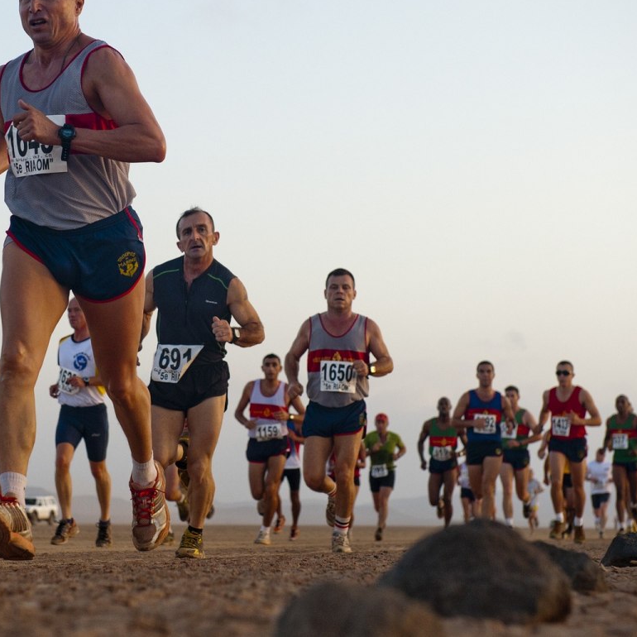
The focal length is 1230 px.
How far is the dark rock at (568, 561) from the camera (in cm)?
462.9
